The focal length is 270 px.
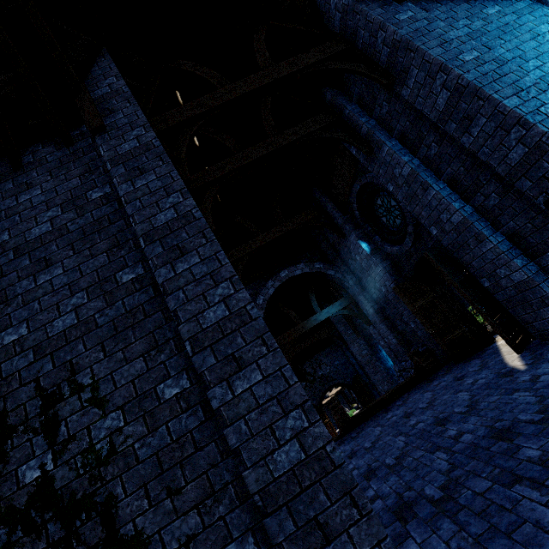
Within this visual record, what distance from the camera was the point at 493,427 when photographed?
3561 mm

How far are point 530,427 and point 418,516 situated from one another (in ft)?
5.35

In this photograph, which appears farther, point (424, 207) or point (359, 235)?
point (359, 235)

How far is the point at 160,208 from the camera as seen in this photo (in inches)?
140

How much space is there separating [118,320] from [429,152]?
6375mm

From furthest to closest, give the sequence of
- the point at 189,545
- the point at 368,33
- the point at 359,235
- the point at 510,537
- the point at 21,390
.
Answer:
the point at 359,235 > the point at 368,33 > the point at 21,390 > the point at 189,545 > the point at 510,537

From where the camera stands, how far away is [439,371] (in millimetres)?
7969

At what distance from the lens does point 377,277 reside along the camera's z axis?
9703 millimetres

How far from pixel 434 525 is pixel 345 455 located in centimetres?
386

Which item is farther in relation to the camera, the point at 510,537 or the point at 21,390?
the point at 21,390

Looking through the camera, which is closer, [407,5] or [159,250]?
[159,250]

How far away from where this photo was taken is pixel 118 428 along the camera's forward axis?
9.29ft

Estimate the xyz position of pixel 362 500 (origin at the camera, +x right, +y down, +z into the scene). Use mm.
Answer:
(716, 1841, 2236)

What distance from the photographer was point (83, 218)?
3936 millimetres

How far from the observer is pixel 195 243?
130 inches

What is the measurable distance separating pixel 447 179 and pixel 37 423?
24.6 ft

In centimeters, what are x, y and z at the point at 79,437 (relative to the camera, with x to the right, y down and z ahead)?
(-201, 168, 282)

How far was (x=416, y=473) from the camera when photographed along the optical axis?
3.64 m

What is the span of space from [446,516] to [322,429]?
5.04 feet

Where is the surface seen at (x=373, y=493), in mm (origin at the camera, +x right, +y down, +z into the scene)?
(1382, 3058, 3830)

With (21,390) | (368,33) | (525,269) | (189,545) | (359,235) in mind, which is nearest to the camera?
(189,545)

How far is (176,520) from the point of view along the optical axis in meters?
2.50

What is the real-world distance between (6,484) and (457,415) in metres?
5.96
